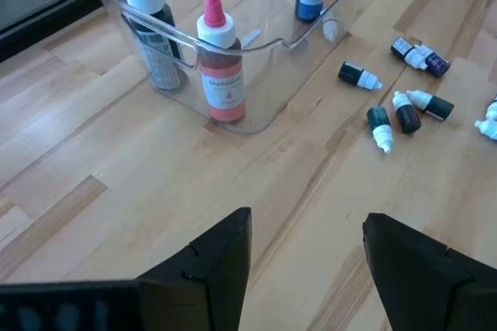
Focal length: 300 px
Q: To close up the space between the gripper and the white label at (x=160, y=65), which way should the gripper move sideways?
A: left
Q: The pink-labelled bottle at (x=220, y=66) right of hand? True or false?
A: false
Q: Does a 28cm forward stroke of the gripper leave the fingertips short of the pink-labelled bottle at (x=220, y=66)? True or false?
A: false
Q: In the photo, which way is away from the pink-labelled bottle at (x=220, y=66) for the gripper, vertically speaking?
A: down
